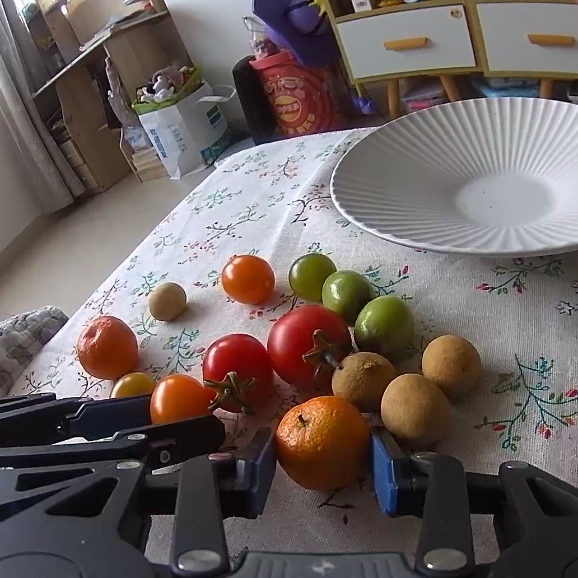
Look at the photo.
Is the plate near x=491, y=177 to the right of the large red tomato near x=236, y=362 or to the left of it, in the image?
[1] left
[2] right
2
From the camera's view, does the plate near x=491, y=177 sit to the right or to the left of the orange tomato near x=248, y=278?
[1] left
[2] right
2
For moving the plate near x=491, y=177 to the large red tomato near x=236, y=362, state the direction in the image: up or down.
[1] down
[2] up
1
On the screen, to get to the plate near x=491, y=177, which vertical direction does the orange tomato near x=248, y=278 need to take?
[1] up
[2] down
1
Is the large red tomato near x=236, y=362 too wide for a 50 mm grip?
[1] Yes
[2] No
2
